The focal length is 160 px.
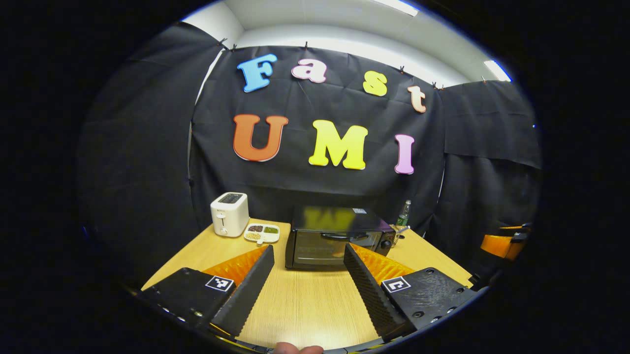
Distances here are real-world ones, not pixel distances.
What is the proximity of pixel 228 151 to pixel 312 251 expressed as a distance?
0.686 m

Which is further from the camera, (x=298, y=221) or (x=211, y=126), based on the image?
(x=211, y=126)

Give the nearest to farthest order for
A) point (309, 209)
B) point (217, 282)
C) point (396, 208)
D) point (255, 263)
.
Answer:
point (217, 282)
point (255, 263)
point (309, 209)
point (396, 208)

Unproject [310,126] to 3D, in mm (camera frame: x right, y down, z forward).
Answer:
(-19, -335, 793)

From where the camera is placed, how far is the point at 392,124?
832mm

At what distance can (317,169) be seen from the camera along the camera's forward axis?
0.823m

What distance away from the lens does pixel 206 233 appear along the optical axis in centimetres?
49.2

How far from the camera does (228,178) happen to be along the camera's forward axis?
2.437ft

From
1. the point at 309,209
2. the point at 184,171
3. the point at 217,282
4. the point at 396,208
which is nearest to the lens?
the point at 217,282

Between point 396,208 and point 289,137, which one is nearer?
point 289,137

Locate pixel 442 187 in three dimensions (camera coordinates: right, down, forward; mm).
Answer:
(904, 47, 839)

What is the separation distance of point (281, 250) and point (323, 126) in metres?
0.708

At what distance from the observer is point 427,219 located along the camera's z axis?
90.8 centimetres

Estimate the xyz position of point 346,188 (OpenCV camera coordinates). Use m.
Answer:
(0.179, 0.046, 0.851)

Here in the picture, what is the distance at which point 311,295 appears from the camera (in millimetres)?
309

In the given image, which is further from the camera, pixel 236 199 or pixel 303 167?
pixel 303 167

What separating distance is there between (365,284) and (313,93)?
93.7cm

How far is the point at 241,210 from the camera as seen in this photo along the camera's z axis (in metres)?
0.587

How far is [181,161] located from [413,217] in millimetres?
1449

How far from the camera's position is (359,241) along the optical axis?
0.388 meters

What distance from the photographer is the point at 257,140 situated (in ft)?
2.500

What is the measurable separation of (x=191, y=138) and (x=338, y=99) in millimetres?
859

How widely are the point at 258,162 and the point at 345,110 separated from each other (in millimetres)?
583
